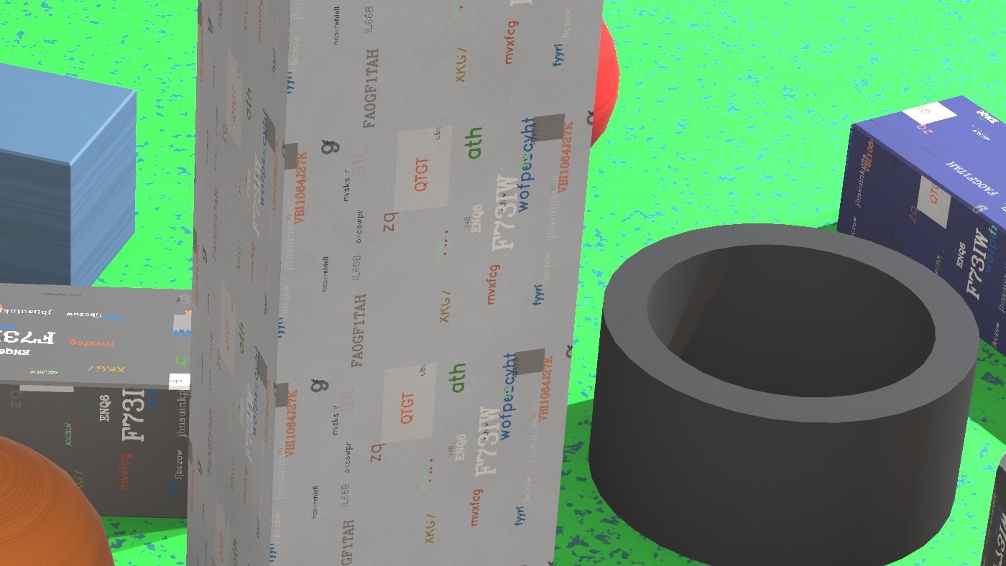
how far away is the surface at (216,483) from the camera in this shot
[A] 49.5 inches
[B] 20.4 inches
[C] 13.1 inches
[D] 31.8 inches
[D]

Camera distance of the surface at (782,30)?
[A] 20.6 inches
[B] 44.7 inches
[B]

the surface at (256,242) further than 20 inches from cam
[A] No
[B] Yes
[B]

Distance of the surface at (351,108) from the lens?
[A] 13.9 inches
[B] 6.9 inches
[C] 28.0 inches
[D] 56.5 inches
[C]

